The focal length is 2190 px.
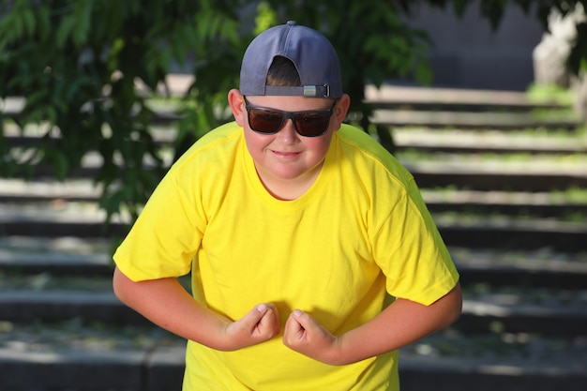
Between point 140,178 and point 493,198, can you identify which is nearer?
point 140,178

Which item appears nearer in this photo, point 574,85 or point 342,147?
point 342,147

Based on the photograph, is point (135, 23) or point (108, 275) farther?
point (108, 275)

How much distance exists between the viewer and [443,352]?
38.7 ft

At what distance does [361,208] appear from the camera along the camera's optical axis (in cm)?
422

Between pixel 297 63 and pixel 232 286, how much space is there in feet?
1.81

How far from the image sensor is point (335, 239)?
4.21m

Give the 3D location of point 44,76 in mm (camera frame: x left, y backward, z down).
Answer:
(925, -8125, -443)

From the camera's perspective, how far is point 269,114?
406cm

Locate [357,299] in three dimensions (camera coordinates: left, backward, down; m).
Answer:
(-0.13, -4.38, 0.21)

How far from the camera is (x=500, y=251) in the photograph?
49.1 ft

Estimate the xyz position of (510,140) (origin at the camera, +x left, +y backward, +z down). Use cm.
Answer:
(-182, -1837, -46)

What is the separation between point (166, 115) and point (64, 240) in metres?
3.45

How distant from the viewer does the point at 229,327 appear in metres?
4.21

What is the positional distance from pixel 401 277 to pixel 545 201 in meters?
12.0

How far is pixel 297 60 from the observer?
4.01 m

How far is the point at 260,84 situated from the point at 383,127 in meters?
4.05

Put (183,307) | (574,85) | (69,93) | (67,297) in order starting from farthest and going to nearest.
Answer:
(574,85)
(67,297)
(69,93)
(183,307)

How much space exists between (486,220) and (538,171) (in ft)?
4.57

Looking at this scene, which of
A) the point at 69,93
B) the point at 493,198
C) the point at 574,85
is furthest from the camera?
the point at 574,85

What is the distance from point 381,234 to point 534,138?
47.0 feet

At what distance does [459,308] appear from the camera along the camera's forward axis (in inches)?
174

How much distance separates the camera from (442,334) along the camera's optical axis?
12.6 meters
